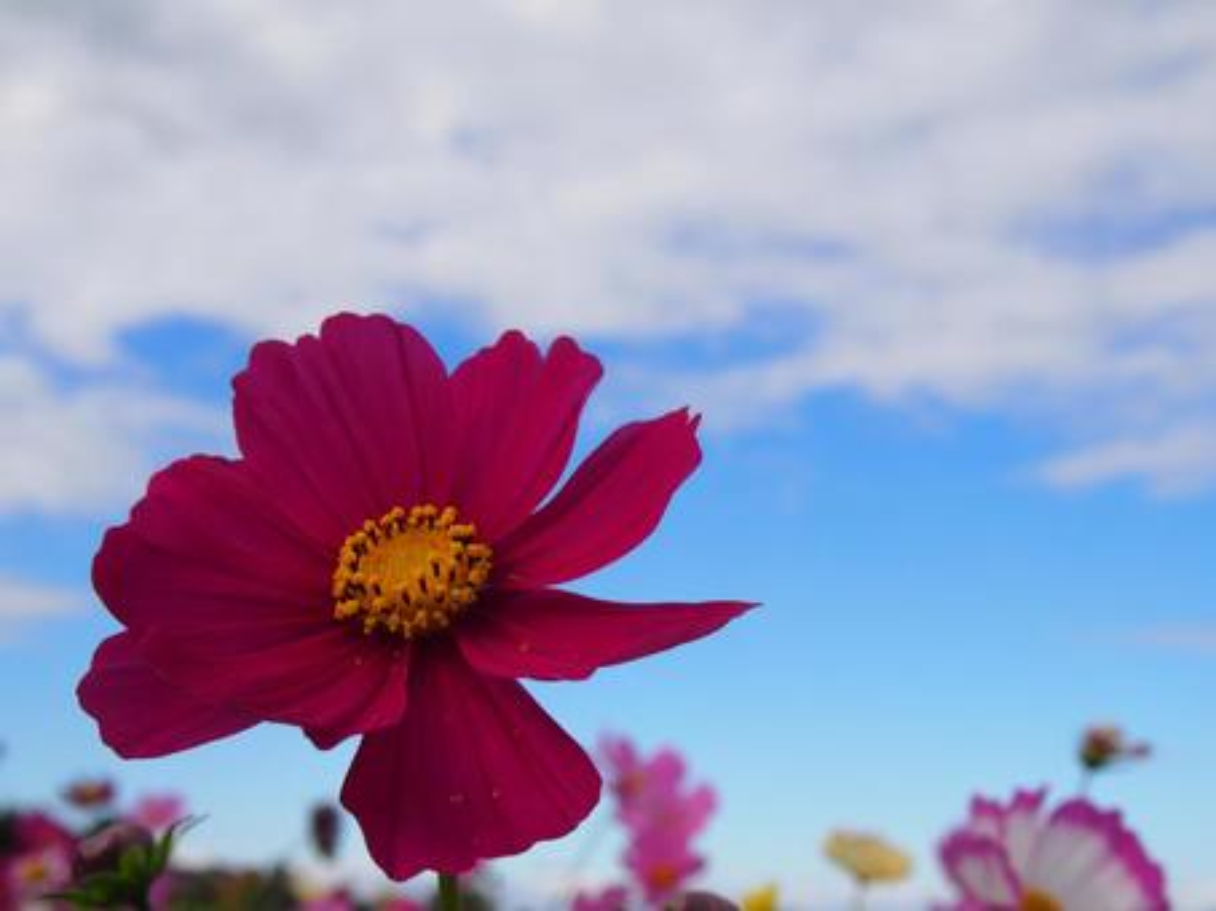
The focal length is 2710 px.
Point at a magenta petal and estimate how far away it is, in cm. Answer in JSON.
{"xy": [579, 633], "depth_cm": 29.1}
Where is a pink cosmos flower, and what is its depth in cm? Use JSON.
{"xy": [392, 582], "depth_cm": 29.9}
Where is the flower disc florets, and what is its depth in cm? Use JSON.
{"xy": [411, 572], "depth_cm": 29.9}
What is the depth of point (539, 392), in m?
0.317
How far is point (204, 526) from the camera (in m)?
0.305
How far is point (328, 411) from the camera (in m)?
0.318
